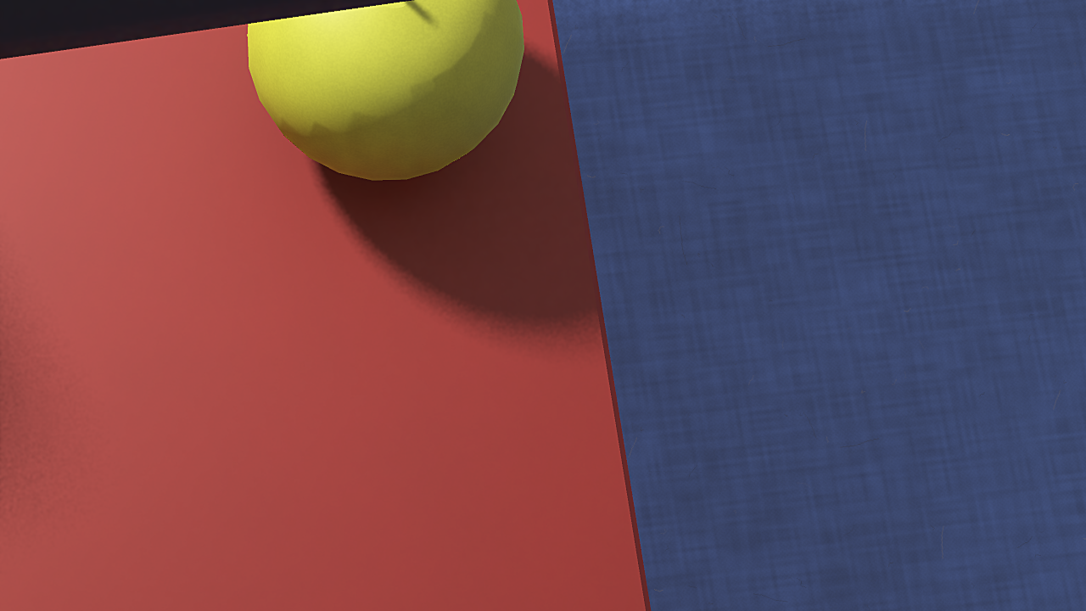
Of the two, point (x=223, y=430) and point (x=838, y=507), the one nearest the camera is point (x=223, y=430).
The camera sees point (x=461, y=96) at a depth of 105 cm.
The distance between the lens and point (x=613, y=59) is 196 cm.
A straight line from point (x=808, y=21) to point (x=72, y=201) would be 94 cm long.
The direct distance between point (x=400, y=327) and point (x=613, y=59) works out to 88 cm.
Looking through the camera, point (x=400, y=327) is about 109 cm away.
